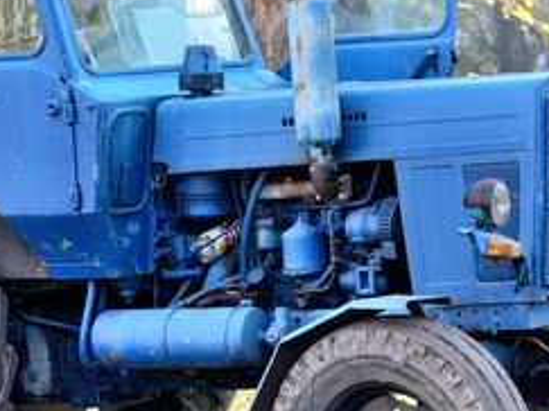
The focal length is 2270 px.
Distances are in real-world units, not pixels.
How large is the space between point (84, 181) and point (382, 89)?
118 centimetres

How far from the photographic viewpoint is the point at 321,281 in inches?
331

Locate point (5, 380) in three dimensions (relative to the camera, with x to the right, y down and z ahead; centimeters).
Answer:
(-101, 66, 852)

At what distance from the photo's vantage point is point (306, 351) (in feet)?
26.2

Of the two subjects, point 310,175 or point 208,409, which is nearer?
point 310,175

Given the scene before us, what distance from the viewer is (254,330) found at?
329 inches

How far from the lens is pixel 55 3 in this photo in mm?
8617

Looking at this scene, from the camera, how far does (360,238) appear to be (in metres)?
8.33

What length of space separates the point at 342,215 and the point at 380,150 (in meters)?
0.33

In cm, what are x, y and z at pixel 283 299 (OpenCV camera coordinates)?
(3, 36, 863)

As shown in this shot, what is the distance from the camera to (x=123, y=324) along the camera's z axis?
8672 mm

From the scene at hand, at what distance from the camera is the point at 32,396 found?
902cm

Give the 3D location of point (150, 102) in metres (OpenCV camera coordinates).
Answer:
(-0.48, -0.39, 8.69)

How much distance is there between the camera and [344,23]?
9692 millimetres

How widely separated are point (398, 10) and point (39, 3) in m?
1.73

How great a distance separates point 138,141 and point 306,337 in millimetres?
1121

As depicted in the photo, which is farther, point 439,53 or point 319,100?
point 439,53

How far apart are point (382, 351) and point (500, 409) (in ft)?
1.56

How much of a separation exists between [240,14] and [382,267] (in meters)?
1.62

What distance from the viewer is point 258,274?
339 inches
